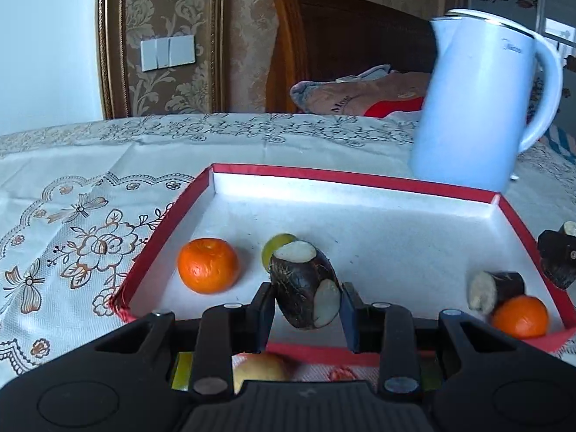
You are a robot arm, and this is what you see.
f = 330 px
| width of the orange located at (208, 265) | 1.7 inches |
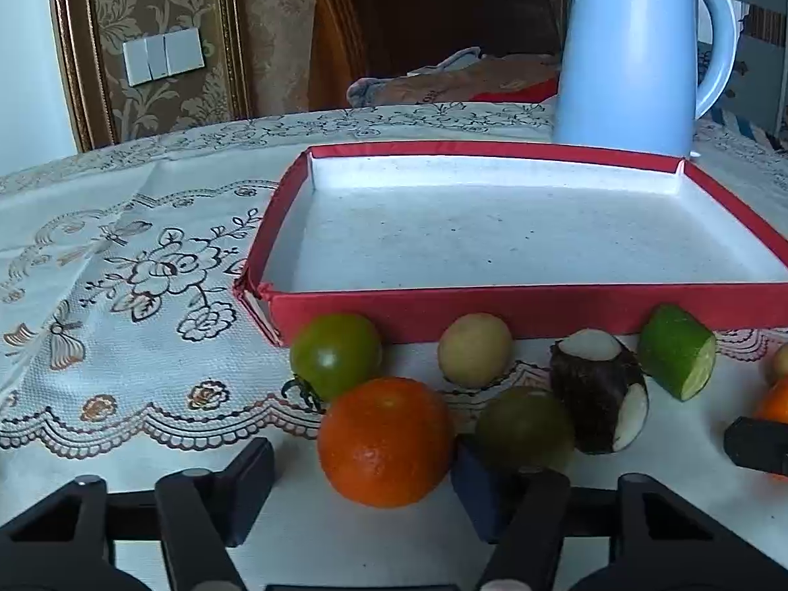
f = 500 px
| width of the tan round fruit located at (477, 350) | 1.2 inches |
